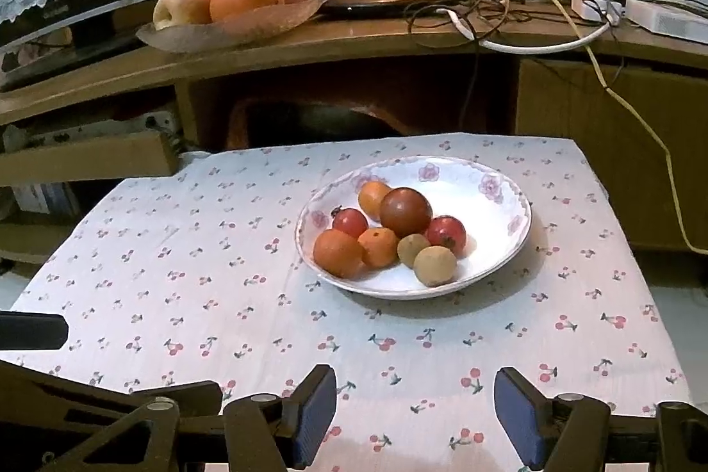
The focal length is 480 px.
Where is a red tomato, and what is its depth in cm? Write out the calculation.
Location: (444, 230)
Opposite edges: (429, 225), (466, 240)
Span in the image = √((466 - 429)² + (240 - 225)²) = 40 px
True span ≈ 2.9 cm
Depth = focal length · true span / span in the image = 480 · 2.9 / 40 = 34.8 cm
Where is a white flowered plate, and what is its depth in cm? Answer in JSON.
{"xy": [494, 211], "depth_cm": 38.2}
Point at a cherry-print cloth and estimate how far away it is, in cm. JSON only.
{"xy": [184, 280], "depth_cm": 36.5}
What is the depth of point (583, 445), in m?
0.075
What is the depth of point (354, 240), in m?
0.328
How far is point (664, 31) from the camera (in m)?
0.511
